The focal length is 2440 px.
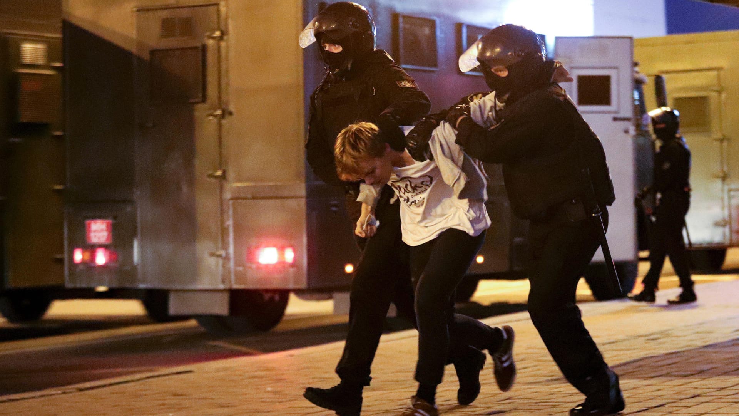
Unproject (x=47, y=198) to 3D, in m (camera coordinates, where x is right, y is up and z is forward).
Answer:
(-2.61, 0.08, 19.77)

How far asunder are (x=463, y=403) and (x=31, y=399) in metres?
3.12

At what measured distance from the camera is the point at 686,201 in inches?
837

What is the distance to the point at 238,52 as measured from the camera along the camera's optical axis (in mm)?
17875

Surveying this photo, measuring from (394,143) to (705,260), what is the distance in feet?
78.4

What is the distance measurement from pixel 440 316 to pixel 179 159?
8636mm

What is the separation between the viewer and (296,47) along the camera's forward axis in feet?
57.1

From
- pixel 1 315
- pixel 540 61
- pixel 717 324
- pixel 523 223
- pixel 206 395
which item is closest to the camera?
pixel 540 61

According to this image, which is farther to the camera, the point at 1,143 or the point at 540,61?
the point at 1,143

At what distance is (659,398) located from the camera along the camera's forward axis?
1100 centimetres

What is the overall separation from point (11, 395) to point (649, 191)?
977 centimetres

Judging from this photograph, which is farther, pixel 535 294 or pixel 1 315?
pixel 1 315

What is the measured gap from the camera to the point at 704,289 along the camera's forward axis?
74.7 feet

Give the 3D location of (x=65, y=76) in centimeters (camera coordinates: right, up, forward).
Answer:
(-239, 103, 1917)

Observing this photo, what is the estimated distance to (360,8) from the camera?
35.9 ft

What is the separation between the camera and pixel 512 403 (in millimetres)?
11109

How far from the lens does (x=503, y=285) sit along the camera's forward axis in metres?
31.7

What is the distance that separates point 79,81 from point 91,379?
343cm

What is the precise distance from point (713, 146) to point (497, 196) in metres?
10.5

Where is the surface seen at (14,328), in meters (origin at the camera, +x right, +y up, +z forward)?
(-3.48, -1.18, 23.91)

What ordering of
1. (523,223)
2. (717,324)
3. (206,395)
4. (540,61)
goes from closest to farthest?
1. (540,61)
2. (206,395)
3. (717,324)
4. (523,223)

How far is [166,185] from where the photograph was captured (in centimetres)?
1853
